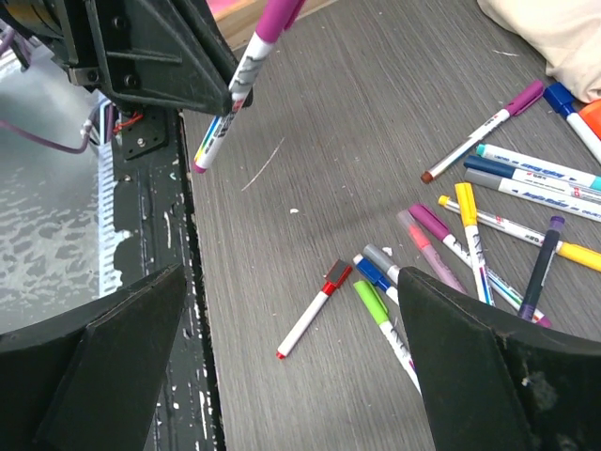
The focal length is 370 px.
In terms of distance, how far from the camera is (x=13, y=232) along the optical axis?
526mm

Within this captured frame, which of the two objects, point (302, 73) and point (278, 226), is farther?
point (302, 73)

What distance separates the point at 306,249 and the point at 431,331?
0.257m

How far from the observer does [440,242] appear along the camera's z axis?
1.067 ft

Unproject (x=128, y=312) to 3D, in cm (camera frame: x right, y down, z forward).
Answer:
(-4.5, 2.2, 10.0)

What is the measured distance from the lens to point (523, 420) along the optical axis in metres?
0.069

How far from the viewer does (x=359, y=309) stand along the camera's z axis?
329 mm

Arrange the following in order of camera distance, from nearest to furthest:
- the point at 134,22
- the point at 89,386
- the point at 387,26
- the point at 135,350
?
1. the point at 89,386
2. the point at 135,350
3. the point at 134,22
4. the point at 387,26

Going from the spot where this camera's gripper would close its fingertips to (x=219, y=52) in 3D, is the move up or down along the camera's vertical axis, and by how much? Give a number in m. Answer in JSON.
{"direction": "up", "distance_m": 0.113}

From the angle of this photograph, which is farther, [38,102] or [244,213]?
[38,102]

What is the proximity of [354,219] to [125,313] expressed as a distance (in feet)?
0.939

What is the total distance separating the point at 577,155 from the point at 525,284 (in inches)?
4.92

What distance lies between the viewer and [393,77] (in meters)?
0.410

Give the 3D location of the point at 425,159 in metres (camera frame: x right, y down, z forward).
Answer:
(0.128, -0.069, 0.361)

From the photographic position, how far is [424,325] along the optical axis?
119 mm

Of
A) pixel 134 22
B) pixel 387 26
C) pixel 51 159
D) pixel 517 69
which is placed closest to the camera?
pixel 134 22

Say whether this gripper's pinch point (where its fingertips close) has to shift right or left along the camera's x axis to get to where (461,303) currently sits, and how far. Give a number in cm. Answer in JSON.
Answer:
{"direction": "right", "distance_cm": 4.7}

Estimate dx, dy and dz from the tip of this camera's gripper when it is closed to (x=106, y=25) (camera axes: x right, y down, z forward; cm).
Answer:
(-10.0, -12.8, 4.7)

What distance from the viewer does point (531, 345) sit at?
0.068 meters

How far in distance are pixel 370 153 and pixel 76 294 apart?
0.382 m

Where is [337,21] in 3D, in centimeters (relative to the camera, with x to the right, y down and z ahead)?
(5.4, -26.8, 47.1)

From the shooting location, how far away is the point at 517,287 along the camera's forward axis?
0.294 m

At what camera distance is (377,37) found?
440 mm

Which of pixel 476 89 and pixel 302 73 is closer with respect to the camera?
pixel 476 89

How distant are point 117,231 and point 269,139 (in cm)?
22.0

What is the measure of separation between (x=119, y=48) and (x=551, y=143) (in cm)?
35.0

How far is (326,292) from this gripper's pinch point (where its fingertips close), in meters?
0.194
